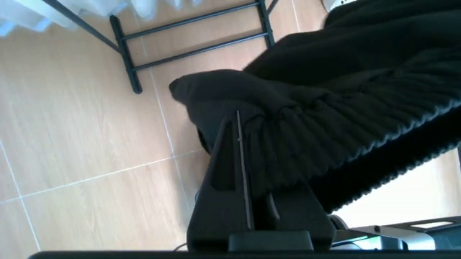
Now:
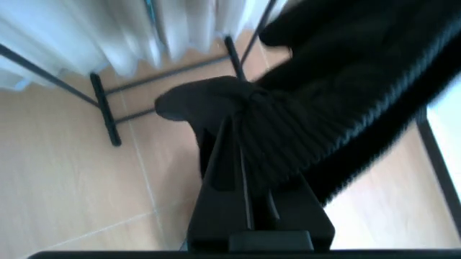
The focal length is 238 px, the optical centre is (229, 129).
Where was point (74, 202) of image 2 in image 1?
[100, 144]
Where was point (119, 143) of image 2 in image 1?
[140, 90]
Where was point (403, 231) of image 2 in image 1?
[411, 193]
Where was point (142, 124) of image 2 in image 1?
[163, 72]
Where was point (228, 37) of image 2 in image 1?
out of view
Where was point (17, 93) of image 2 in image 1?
[39, 33]
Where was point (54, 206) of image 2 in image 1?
[82, 146]
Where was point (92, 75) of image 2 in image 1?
[111, 16]
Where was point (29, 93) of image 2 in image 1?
[51, 34]
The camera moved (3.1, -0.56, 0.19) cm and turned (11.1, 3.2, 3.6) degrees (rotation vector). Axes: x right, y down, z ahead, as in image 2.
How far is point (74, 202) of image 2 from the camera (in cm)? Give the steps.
Match in image 1: (100, 144)
Lens distortion: small
Without the rotation = (100, 144) rotated by (-11.1, -3.2, -3.6) degrees = (80, 202)
Shift in x = 80 − 74 = 6 px, too small to triangulate
Depth by eye ≈ 116.0 cm
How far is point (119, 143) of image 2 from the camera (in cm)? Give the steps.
Match in image 1: (140, 90)
Lens distortion: small
Without the rotation = (140, 90) rotated by (-11.1, -3.2, -3.6) degrees = (125, 142)
Shift in x = 125 − 119 = 6 px, too small to triangulate
Depth by eye ≈ 121.1 cm
